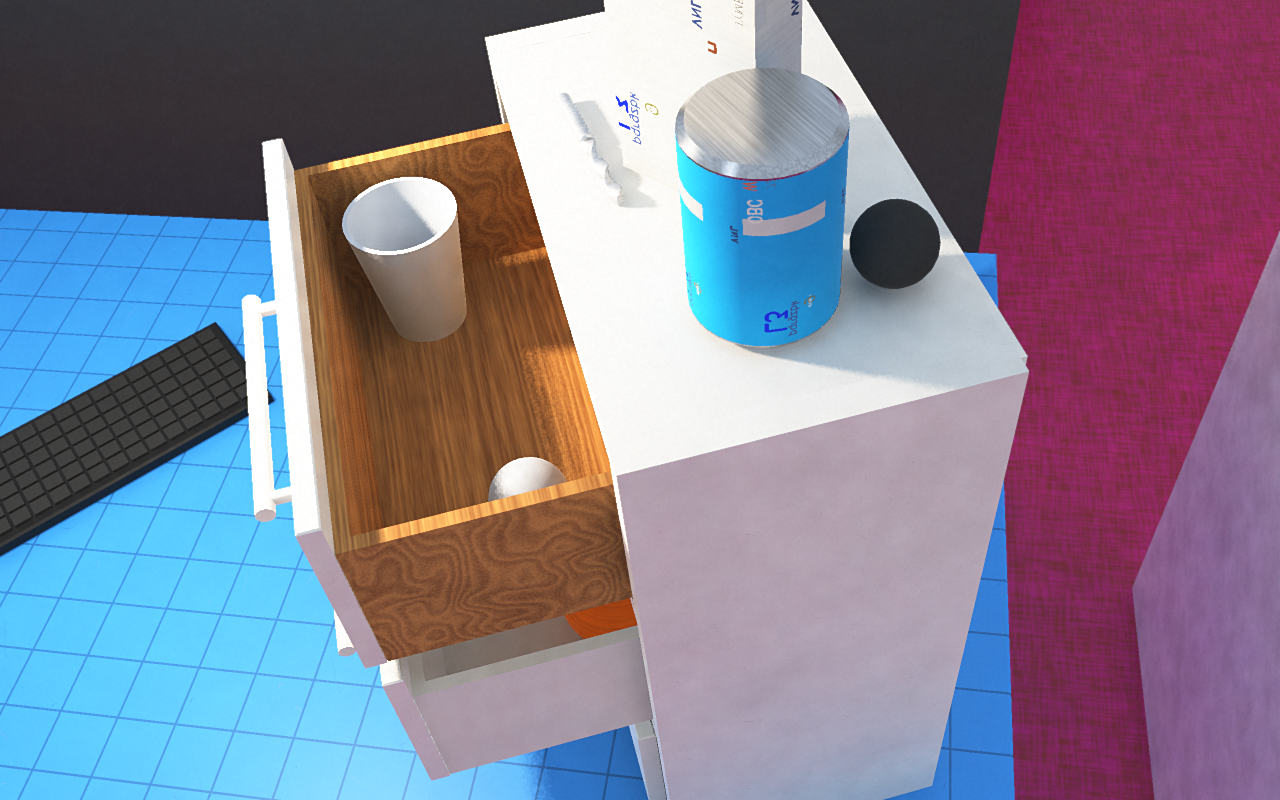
If I'm looking through this camera, how far away is the ball at (x=894, y=243) in metres? Round it.
Depth: 0.58 metres.
the depth at the can at (x=763, y=204) in metres? Round it.
That's 0.52 metres.
Give me the depth of the cup at (x=416, y=273). Give it in metres. Round it.
I'd estimate 0.76 metres.
please estimate depth for the surface at (x=141, y=378)
Give it in metres. Round it.
Its depth is about 1.24 metres.
